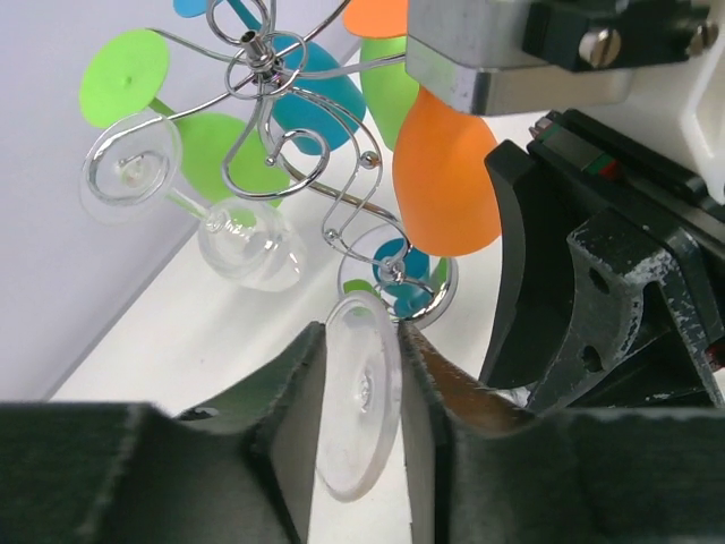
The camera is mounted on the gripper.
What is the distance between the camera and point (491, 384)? 18.9 centimeters
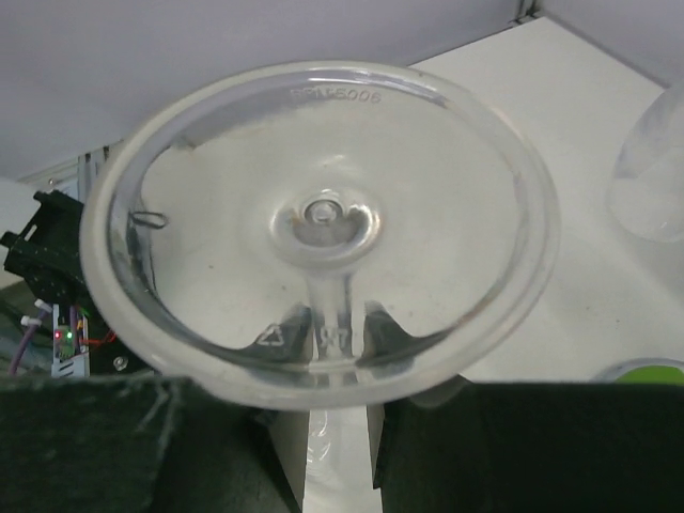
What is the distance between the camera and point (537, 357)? 37.6 centimeters
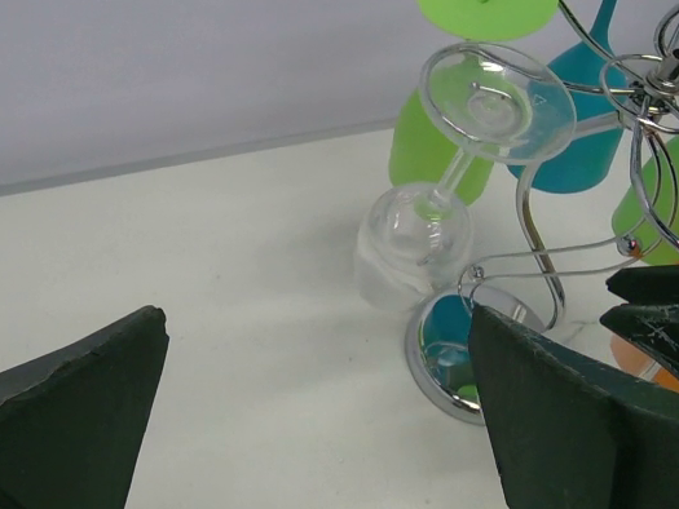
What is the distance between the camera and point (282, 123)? 67.6 centimeters
